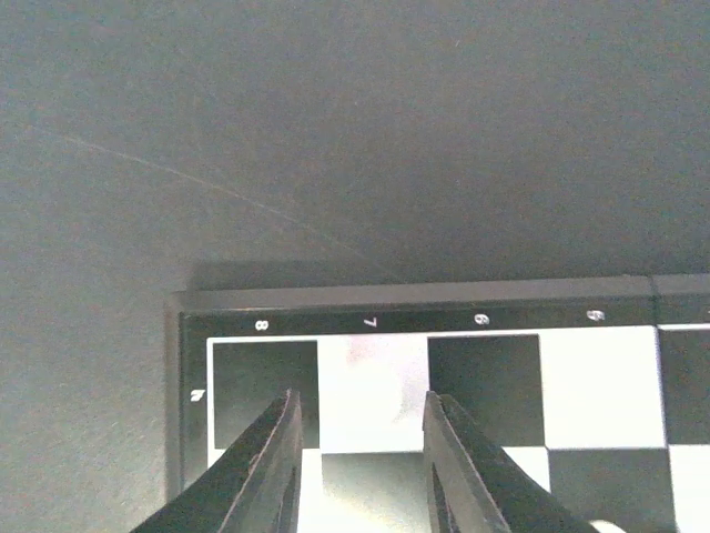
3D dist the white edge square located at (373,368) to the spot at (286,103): 3.6 inches
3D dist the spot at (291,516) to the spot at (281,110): 4.8 inches
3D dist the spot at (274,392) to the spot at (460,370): 2.1 inches
